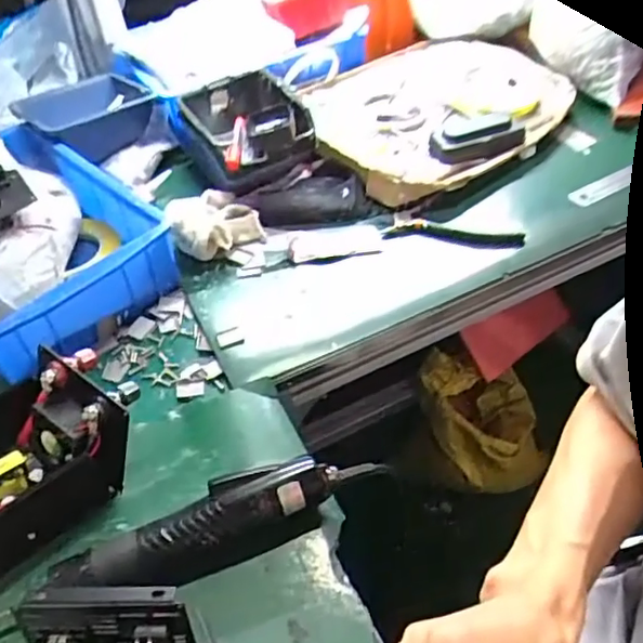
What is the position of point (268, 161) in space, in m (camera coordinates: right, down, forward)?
(-0.055, -0.168, 0.678)

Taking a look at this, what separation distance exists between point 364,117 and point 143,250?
32.3cm

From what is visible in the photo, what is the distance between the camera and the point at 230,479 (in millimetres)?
461

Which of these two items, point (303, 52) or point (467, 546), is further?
point (467, 546)

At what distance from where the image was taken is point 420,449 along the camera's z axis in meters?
1.110

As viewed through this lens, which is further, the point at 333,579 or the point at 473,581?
the point at 473,581

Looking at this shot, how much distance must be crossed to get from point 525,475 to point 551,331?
0.263 m

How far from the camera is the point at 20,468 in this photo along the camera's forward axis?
47.9cm

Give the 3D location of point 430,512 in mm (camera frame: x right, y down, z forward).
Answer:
(197, 346, 1168)

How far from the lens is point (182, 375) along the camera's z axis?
579 millimetres

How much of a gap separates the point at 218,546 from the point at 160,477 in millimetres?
87

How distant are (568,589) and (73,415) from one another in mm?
344

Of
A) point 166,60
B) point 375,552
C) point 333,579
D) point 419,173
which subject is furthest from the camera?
point 375,552

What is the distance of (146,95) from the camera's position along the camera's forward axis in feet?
2.424

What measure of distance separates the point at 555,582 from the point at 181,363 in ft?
1.206

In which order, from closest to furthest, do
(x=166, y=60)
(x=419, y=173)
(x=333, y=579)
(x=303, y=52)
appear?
(x=333, y=579) < (x=419, y=173) < (x=303, y=52) < (x=166, y=60)

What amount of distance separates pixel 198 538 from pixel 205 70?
0.759 m

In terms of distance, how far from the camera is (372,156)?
0.695 meters

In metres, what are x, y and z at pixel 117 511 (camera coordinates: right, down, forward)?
(-0.156, 0.145, 0.492)

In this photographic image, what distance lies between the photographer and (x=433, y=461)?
1.129 metres

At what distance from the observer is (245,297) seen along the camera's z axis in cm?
61.9

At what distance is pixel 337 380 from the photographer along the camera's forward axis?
0.613 metres

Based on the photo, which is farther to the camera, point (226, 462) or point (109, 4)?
point (109, 4)
